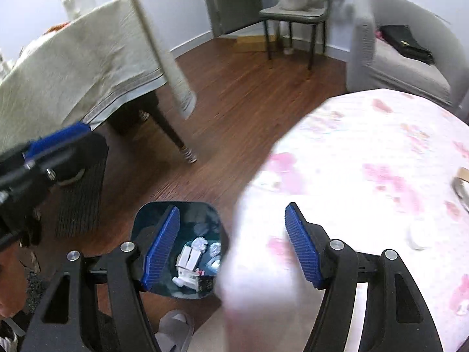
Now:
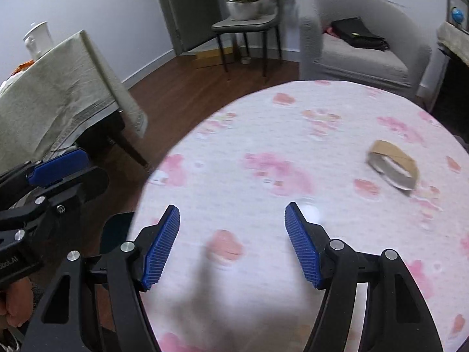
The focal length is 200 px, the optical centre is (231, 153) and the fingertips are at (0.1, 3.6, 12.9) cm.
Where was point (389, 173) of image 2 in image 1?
[466, 199]
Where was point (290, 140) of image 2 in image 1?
[398, 154]
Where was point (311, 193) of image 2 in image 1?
[420, 211]
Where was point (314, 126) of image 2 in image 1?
[412, 143]
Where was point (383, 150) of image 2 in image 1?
[466, 177]
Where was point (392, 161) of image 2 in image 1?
out of view
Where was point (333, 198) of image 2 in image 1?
[434, 216]
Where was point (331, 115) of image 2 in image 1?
[422, 133]
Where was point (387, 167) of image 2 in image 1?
[464, 193]
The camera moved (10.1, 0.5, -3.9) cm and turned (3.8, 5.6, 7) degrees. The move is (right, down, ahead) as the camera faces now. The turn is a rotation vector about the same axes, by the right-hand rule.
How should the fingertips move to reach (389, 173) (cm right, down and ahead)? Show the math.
Same point in image 1: (466, 199)
Lens distortion: too large to triangulate
Estimated depth ~ 15.8 cm
Right of the camera ~ 16.4 cm
Down from the camera ~ 2.1 cm
From the fingertips = (right, down, depth) - fingertips = (16.4, 2.1, 15.8) - (0.1, 3.6, 12.9) = (16.3, -1.5, 2.9) cm
Between the fingers? no
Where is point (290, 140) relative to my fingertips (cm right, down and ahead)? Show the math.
Same point in image 1: (398, 154)
Lens distortion: too large to triangulate
Estimated depth ~ 22.1 cm
Right of the camera ~ 6.7 cm
Down from the camera ~ -1.5 cm
From the fingertips = (right, down, depth) - fingertips = (6.7, -1.5, 22.1) - (0.1, 3.6, 12.9) = (6.6, -5.1, 9.2) cm
Between the fingers? no
